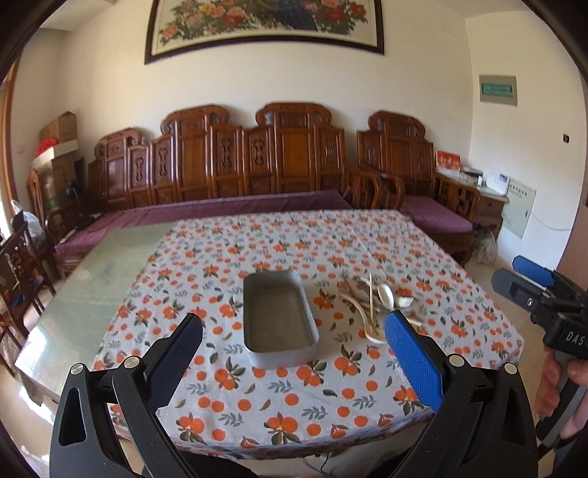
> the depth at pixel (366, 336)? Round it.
Its depth is about 40 centimetres.
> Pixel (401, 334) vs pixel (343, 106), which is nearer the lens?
I'd say pixel (401, 334).
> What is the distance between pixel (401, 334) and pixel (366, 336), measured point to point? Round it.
The distance is about 34 centimetres.
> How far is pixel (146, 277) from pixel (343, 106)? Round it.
About 160 centimetres, straight-line.
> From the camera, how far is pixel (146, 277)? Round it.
Depth: 55 centimetres.
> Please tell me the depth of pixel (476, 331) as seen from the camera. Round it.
Estimated at 37 centimetres.
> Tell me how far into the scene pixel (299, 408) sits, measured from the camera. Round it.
I'd estimate 28 centimetres.
